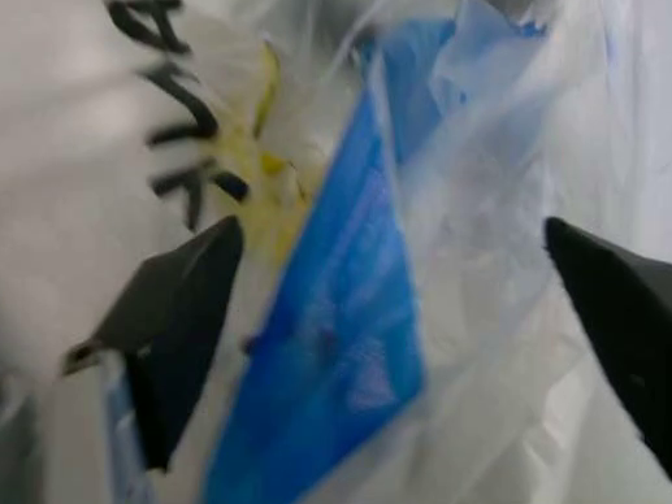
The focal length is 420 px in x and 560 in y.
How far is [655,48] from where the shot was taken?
23.0 centimetres

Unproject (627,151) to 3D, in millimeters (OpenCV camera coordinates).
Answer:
(165, -43, 231)

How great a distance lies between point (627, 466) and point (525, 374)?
8.3cm

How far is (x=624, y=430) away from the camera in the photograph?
236 mm

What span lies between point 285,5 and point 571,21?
0.174 m

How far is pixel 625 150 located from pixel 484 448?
0.489 feet

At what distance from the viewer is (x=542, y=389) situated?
0.698ft

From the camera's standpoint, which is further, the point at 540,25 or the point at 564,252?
the point at 540,25

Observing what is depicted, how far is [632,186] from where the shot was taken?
0.231 metres

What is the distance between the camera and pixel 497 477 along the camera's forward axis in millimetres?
215

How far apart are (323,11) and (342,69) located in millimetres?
32

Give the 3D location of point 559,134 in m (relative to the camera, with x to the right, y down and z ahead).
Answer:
(0.122, -0.048, 0.224)

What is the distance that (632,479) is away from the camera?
23.5 cm

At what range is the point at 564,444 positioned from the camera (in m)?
0.209

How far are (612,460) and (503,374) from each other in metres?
0.085

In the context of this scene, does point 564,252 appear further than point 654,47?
No

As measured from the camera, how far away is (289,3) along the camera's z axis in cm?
27.4

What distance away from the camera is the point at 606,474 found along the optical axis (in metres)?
0.239

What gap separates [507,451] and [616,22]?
19.5 cm

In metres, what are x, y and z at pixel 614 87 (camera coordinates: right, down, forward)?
(0.159, -0.071, 0.232)
